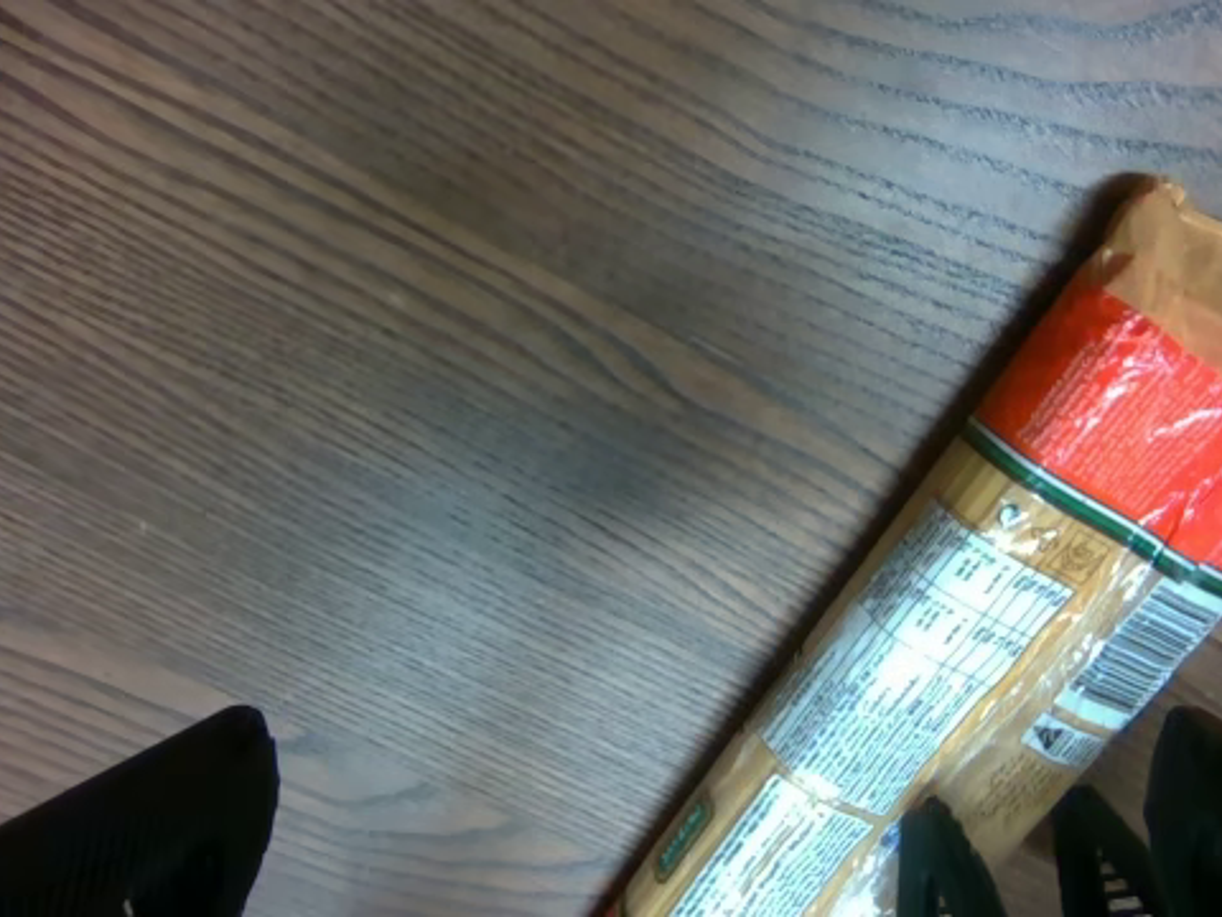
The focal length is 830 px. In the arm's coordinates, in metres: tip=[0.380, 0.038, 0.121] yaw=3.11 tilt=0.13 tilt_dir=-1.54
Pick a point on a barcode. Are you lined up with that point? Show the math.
Barcode: pixel (1179, 612)
Spot straight below the gripper: (697, 429)
Error right in the image ≈ 0.118 m
Error up in the image ≈ -0.035 m
Image right, in the arm's axes = (cos(yaw), sin(yaw)) = (cos(3.11), sin(3.11)) = (-1.000, 0.032)
Image up, in the arm's axes = (-sin(yaw), cos(yaw)) = (-0.032, -1.000)
Move = error right × image right + error up × image up = 0.118 × (-1.000, 0.032) + (-0.035) × (-0.032, -1.000) = (-0.117, 0.039) m
Target = tip + move = (0.380, 0.038) + (-0.117, 0.039) = (0.263, 0.077) m
Distance to move = √((-0.117)² + 0.039²) = 0.123 m
Lined up (within 0.02 m)? 0.123 ≥ 0.02, so no
